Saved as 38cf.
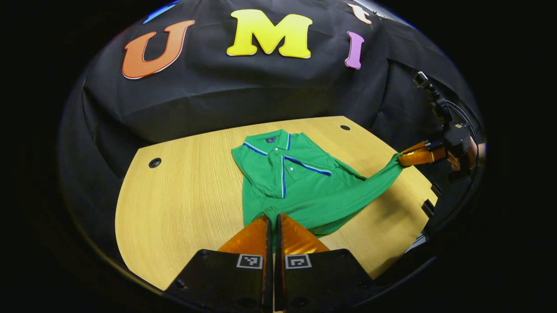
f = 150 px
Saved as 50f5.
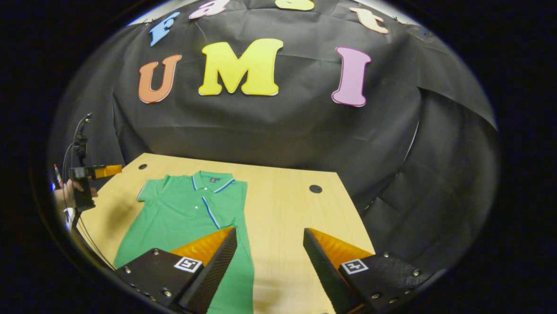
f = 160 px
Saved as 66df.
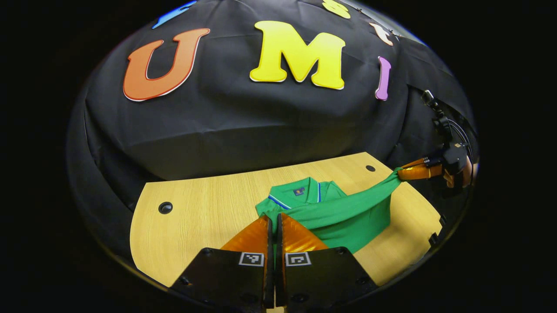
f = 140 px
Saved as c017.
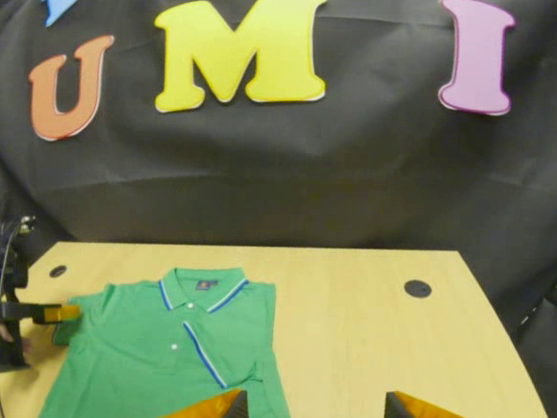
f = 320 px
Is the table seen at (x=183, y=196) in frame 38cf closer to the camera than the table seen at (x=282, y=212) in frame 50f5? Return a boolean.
true
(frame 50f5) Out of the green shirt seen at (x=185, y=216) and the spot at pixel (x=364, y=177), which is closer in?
the green shirt seen at (x=185, y=216)
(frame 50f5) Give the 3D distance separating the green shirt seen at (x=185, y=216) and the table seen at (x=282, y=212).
about 30.4 cm
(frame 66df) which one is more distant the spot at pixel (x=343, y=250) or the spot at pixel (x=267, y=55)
the spot at pixel (x=267, y=55)
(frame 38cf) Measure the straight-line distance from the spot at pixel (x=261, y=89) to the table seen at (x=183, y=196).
about 50.1 cm
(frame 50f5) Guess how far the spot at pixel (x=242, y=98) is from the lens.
about 56.7 cm
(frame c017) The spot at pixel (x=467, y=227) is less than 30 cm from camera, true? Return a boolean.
false
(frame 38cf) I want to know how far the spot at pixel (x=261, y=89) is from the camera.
about 51.4 cm
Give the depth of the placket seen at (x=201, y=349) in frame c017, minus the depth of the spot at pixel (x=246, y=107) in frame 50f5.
-17.5 cm
